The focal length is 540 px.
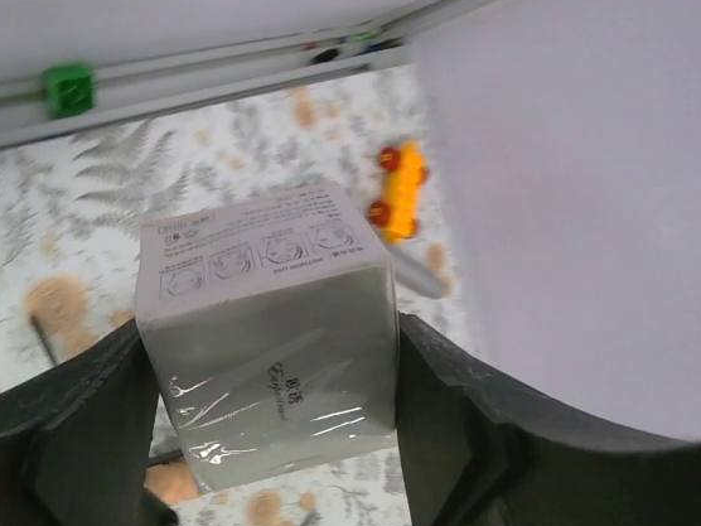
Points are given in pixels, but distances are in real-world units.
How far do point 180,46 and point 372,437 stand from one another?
1.353 feet

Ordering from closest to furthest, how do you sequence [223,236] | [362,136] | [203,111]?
1. [223,236]
2. [203,111]
3. [362,136]

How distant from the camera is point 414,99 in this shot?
669 millimetres

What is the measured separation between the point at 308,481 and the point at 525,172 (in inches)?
16.25

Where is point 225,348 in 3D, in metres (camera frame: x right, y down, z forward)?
(-0.027, 0.018, 0.112)

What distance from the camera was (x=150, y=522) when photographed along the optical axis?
0.288 m

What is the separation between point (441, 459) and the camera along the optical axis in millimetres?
100

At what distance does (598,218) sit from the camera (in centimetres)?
60.0

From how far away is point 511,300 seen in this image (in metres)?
0.712

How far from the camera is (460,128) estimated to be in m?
0.668

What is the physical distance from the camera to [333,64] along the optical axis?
592 millimetres

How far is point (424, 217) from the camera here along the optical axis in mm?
682

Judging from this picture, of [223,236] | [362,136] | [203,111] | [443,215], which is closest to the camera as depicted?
[223,236]

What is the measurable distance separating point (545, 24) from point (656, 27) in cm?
10.0

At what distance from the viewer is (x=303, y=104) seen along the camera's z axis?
0.551m

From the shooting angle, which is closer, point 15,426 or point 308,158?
point 15,426

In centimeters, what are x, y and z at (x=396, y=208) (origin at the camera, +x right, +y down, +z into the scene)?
(4.9, -6.0, 60.7)

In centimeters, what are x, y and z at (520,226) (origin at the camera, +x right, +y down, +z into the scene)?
(19.8, -4.4, 66.5)

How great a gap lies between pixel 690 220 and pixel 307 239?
0.534 m

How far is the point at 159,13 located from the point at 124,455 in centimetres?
33.0

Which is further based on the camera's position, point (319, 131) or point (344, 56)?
point (344, 56)

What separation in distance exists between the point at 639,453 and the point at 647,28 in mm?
564

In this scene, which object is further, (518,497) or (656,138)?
(656,138)
